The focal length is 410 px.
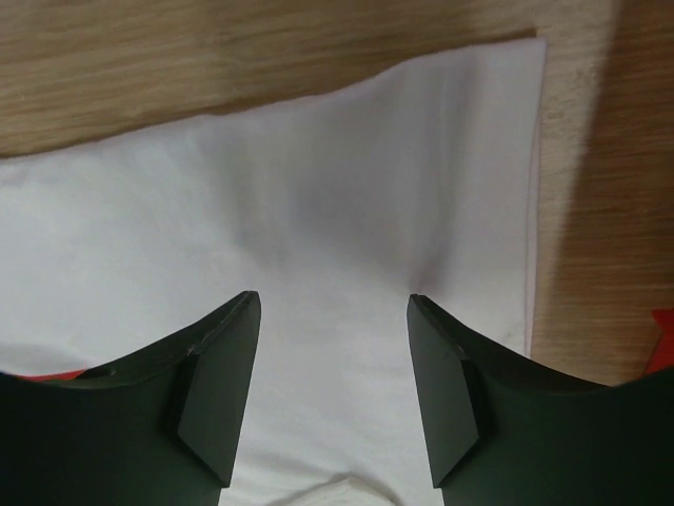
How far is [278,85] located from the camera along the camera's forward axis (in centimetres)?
12.6

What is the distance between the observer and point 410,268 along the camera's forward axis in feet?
0.515

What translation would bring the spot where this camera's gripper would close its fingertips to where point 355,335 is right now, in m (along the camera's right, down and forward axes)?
(0.010, 0.019, 0.032)

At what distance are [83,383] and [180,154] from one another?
0.100 m

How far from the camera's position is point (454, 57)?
0.114 meters

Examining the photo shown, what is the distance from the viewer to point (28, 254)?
0.602ft

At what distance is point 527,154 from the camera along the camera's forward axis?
126mm

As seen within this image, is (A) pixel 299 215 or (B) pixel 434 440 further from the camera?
(A) pixel 299 215

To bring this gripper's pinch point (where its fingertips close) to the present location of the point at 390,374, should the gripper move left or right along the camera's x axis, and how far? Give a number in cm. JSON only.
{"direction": "right", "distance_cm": 2.7}

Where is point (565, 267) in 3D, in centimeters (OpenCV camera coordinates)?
(8.1, 0.5, 14.6)

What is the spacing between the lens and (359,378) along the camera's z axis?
198 millimetres

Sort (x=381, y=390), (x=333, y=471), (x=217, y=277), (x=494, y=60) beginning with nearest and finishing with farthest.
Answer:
(x=494, y=60) → (x=217, y=277) → (x=381, y=390) → (x=333, y=471)

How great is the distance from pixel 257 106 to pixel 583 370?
16.7 cm

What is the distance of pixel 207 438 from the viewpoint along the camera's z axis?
9.3 cm

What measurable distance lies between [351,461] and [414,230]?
16.3 cm

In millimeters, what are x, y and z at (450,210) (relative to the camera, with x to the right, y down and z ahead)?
(38, -14, 141)

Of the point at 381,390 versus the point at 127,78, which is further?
the point at 381,390

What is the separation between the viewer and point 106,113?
140 millimetres

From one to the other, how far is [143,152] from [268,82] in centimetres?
5.5

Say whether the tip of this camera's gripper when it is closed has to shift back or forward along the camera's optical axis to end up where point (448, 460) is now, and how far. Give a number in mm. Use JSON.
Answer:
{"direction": "back", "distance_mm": 56}

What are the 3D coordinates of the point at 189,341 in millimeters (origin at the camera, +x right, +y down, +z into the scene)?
(-35, 21, 97)

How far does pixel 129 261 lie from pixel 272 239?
0.223ft

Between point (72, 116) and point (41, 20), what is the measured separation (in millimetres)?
29

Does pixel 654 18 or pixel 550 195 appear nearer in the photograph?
pixel 654 18

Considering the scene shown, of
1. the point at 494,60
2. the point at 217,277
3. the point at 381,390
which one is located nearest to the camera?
the point at 494,60

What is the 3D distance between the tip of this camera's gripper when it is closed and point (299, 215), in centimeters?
3.4

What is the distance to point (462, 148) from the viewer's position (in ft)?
0.421
